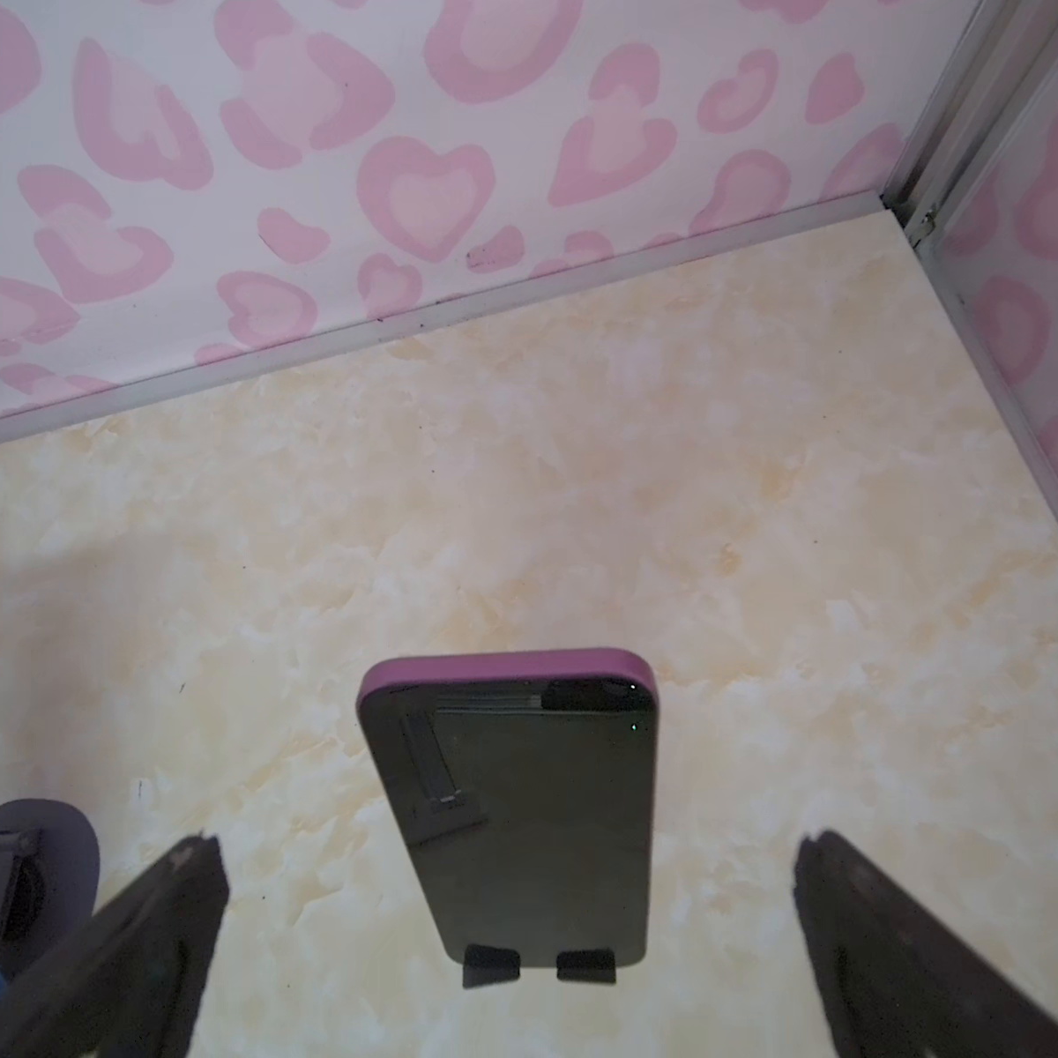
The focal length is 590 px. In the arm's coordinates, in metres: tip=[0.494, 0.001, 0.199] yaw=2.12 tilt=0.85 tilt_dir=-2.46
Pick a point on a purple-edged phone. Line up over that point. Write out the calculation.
Purple-edged phone: at (525, 733)
Spot straight below the gripper: (538, 830)
Gap right in the picture ≈ 0.000 m
Gap up in the picture ≈ 0.022 m
Picture right, in the arm's axes = (cos(yaw), sin(yaw)) = (cos(2.12), sin(2.12)) = (-0.522, 0.853)
Picture up, in the arm's axes = (-sin(yaw), cos(yaw)) = (-0.853, -0.522)
Move = gap right * picture right + gap up * picture up = 0.000 * (-0.522, 0.853) + 0.022 * (-0.853, -0.522) = (-0.019, -0.011) m
Goal = tip + move = (0.494, 0.001) + (-0.019, -0.011) = (0.475, -0.010) m
Distance to move = sqrt((-0.019)^2 + (-0.011)^2) = 0.022 m
Already lined up (within 0.02 m)? 0.022 >= 0.02, so no
